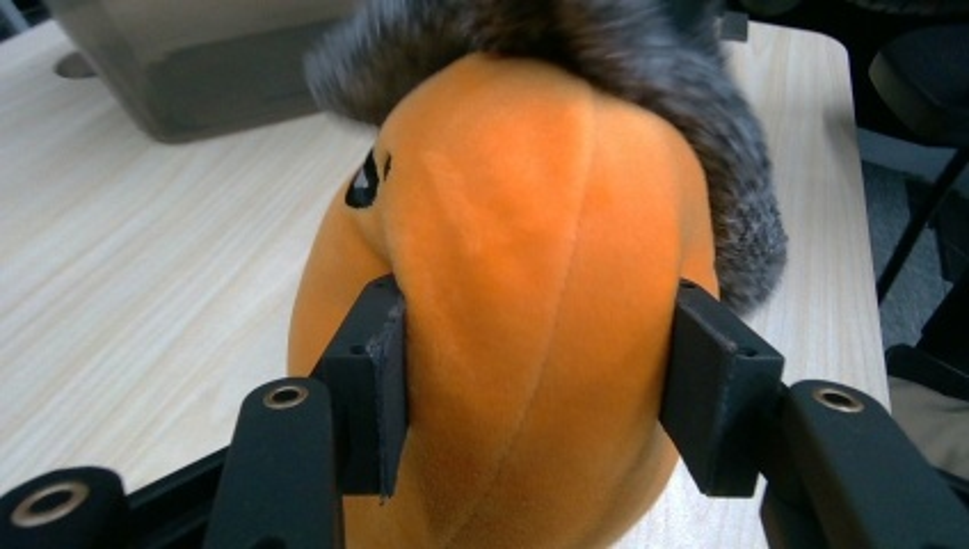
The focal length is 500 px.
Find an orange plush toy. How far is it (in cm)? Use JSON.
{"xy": [526, 200], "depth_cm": 7.7}
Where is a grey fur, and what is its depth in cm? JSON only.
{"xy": [613, 40], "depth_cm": 8.2}
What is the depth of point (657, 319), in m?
0.081
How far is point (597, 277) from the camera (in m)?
0.077
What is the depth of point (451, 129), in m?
0.083
